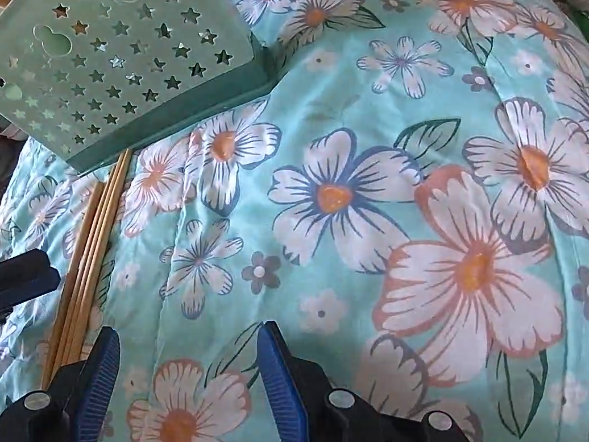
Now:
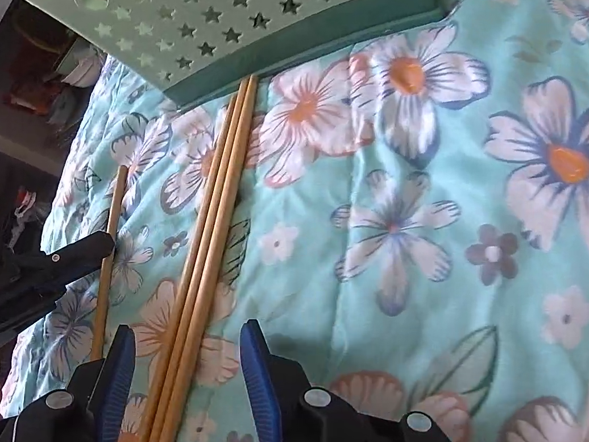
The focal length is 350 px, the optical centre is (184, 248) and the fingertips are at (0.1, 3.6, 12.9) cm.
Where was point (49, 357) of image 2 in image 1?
out of view
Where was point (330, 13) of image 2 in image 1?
[182, 98]
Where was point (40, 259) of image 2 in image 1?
out of view
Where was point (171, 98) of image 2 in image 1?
[72, 166]
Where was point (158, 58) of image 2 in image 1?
[60, 136]
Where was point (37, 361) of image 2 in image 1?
out of view
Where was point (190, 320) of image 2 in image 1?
[74, 334]
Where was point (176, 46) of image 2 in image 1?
[72, 127]
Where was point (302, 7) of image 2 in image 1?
[159, 95]
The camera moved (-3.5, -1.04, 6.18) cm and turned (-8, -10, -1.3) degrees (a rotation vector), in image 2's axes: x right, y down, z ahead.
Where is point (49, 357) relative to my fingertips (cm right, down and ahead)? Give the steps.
In image 1: out of view, so can't triangulate
Estimated depth ≈ 24.5 cm
Right of the camera ≈ -10.4 cm
Down from the camera ≈ 8.4 cm
From the fingertips = (right, down, depth) - fingertips = (-10.4, 8.4, 24.5) - (0.1, 3.6, 12.9) = (-10.5, 4.8, 11.6) cm
If I closed now, would that point be between the fingertips? no
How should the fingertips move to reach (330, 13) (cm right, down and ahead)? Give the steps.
In image 1: (182, 98)
Lens distortion: too large to triangulate
Estimated depth ≈ 13.0 cm
Right of the camera ≈ 7.0 cm
Down from the camera ≈ -11.3 cm
From the fingertips = (right, down, depth) - fingertips = (7.0, -11.3, 13.0) - (0.1, 3.6, 12.9) = (6.9, -14.9, 0.1) cm
If I closed now, would that point be between the fingertips? no
